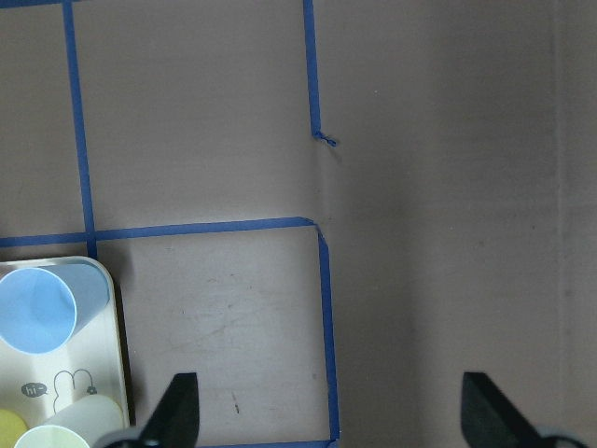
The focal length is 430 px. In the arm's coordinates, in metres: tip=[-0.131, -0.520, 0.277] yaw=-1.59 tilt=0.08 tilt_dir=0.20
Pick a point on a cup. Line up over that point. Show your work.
Cup: at (48, 302)
Spot straight below the gripper: (320, 273)
Offset right in the image: about -0.275 m
Offset up in the image: about -0.022 m
Image right, in the arm's axes = (cos(yaw), sin(yaw)) = (cos(-1.59), sin(-1.59)) = (-0.019, -1.000)
Image up, in the arm's axes = (-sin(yaw), cos(yaw)) = (1.000, -0.019)
Move = offset right * image right + offset up * image up = -0.275 * (-0.019, -1.000) + (-0.022) * (1.000, -0.019) = (-0.017, 0.275) m
Target = tip + move = (-0.131, -0.520) + (-0.017, 0.275) = (-0.148, -0.245) m
Distance to move = sqrt((-0.017)^2 + 0.275^2) = 0.276 m
Lined up to begin with (within 0.02 m)? 0.276 >= 0.02, so no
